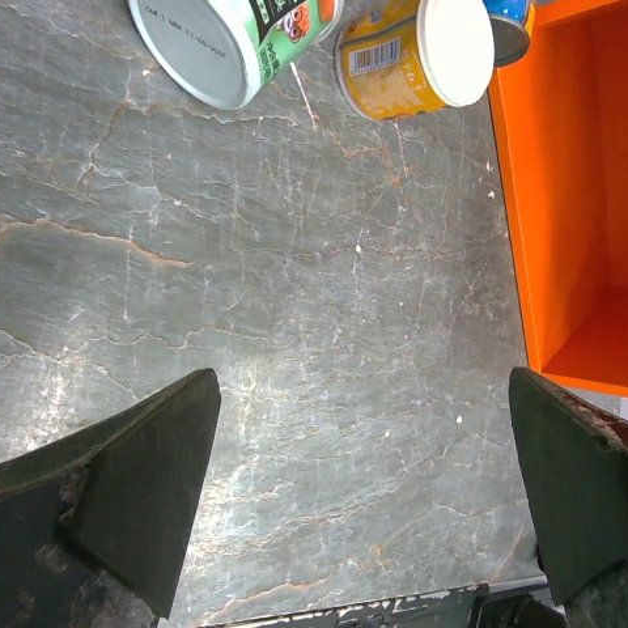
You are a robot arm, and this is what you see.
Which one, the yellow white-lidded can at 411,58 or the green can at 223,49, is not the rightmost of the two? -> the green can
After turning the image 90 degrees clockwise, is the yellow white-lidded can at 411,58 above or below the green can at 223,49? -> below
